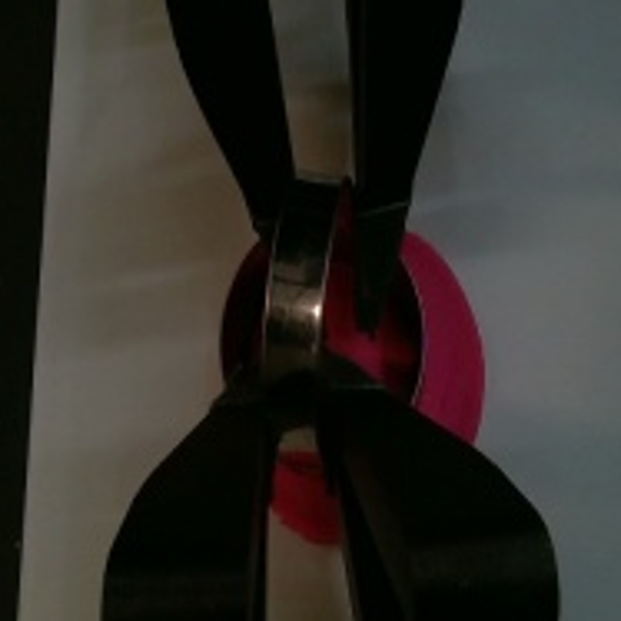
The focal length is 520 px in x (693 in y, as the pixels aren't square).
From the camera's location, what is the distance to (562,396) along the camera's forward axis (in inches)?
5.68

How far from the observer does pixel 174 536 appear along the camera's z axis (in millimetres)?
74

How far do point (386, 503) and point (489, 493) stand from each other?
16 mm

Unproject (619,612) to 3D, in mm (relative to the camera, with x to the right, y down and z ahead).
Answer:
(79, 58, 136)

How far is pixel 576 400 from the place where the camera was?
0.144 m

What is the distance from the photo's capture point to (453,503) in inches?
3.16

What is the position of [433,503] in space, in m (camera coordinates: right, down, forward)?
(0.019, 0.022, 0.081)

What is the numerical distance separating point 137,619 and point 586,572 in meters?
0.120

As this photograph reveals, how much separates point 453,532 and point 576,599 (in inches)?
3.37

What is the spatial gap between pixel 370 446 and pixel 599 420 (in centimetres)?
7.9

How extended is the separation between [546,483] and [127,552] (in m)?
0.114

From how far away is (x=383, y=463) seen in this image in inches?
3.65

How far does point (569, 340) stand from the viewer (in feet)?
0.481

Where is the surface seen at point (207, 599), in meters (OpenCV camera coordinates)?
(-0.014, 0.029, 0.068)

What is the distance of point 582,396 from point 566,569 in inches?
1.35

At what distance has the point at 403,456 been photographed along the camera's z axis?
0.308ft

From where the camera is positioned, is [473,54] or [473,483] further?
[473,54]

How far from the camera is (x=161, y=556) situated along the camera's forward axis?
0.070m

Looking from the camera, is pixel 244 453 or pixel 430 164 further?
pixel 430 164

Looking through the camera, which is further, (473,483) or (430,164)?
(430,164)

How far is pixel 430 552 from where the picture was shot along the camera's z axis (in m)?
0.072
